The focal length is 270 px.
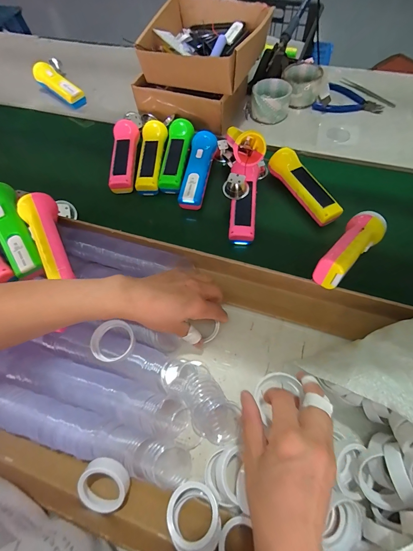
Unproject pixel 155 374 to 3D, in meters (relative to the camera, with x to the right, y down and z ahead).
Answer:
(-0.067, 0.130, 0.353)

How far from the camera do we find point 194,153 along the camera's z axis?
0.51 meters

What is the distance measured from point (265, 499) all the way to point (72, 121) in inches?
32.34

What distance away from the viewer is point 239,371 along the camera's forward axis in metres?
0.36

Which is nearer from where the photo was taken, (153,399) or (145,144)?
(153,399)

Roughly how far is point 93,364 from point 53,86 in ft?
2.28

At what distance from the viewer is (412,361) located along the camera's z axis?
0.26m

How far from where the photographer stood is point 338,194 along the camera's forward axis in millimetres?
506

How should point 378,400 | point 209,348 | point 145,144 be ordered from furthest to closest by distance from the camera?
point 145,144
point 209,348
point 378,400

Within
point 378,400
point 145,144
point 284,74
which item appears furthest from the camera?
point 284,74

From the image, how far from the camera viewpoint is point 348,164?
0.53m

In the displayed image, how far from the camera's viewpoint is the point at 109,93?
0.69 meters

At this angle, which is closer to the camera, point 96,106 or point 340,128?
point 340,128

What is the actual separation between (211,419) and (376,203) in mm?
469

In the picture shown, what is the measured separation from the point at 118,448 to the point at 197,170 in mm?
449

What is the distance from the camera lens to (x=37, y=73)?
66.4cm

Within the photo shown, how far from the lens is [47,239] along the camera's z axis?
0.37 meters

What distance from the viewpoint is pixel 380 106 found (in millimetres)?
598

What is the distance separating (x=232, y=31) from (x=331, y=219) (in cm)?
43.4

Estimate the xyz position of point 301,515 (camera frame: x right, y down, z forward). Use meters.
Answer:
(0.070, 0.177, 0.197)

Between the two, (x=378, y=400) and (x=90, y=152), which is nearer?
(x=378, y=400)

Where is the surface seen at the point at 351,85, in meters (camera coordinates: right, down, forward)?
(0.347, -0.454, 0.639)

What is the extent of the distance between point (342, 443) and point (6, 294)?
39.4cm
